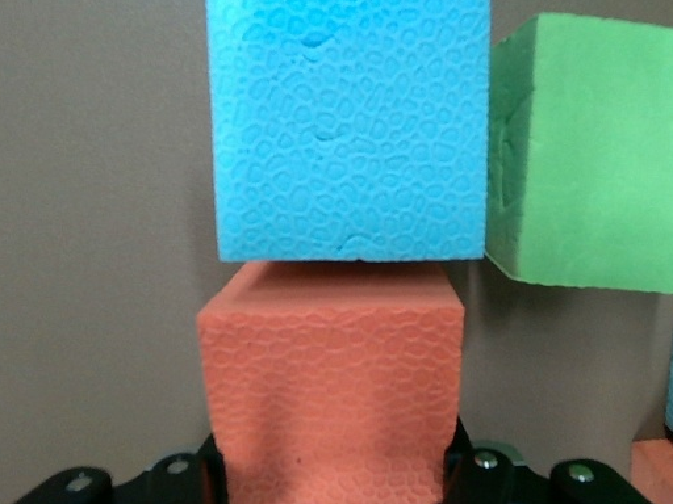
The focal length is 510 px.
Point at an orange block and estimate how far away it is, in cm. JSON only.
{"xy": [331, 360], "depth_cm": 11.1}
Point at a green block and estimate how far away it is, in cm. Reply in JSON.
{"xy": [639, 143], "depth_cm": 11.2}
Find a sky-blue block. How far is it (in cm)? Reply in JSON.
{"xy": [350, 88], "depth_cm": 10.8}
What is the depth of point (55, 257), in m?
0.173
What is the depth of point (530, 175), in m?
0.113
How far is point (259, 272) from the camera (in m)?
0.139
